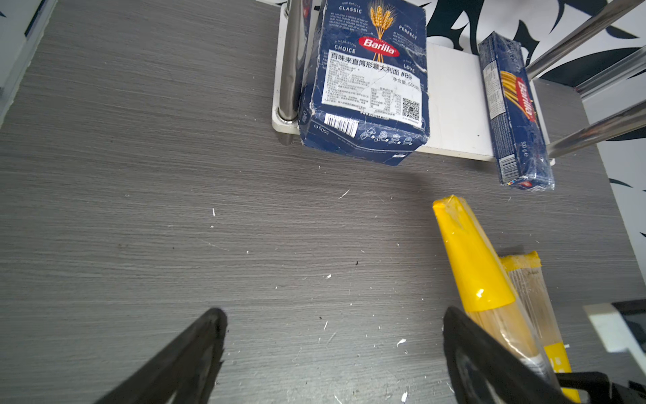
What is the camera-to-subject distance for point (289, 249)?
31.5cm

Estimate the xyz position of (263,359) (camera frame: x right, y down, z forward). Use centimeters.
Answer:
(-7.9, 18.6, 27.2)

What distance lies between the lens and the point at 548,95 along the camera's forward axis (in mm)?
594

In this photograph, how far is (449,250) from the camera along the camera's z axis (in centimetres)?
30.4

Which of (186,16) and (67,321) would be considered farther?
(186,16)

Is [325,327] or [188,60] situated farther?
[188,60]

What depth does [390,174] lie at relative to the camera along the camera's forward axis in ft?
1.29

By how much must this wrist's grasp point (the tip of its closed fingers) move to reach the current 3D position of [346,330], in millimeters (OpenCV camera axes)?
(23, 122, 210)

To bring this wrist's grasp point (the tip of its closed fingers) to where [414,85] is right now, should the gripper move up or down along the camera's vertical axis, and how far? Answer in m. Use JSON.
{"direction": "up", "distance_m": 0.170}

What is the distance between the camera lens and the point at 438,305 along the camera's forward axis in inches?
13.70

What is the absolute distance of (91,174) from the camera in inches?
10.93

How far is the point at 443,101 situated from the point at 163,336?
49.8 centimetres

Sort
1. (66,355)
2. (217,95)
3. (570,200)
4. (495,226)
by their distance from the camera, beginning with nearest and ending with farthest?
1. (66,355)
2. (217,95)
3. (495,226)
4. (570,200)

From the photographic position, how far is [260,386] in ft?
0.87

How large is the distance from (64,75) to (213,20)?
0.716 feet

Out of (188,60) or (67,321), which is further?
(188,60)

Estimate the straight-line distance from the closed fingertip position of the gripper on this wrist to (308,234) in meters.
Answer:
0.23

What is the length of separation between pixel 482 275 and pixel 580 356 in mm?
319

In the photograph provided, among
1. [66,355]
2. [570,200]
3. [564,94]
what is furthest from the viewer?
[564,94]

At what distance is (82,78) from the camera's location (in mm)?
304

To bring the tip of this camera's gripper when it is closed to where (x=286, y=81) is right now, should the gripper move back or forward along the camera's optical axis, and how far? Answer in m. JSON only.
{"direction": "forward", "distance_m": 0.139}

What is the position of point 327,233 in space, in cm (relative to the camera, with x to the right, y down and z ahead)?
(-0.3, 5.4, 33.4)

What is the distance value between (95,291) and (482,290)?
0.45 metres

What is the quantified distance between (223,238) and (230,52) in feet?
0.94

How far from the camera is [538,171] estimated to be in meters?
0.34

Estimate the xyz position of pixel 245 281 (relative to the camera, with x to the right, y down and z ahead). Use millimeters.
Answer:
(-108, 104, 290)

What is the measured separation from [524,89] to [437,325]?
391mm
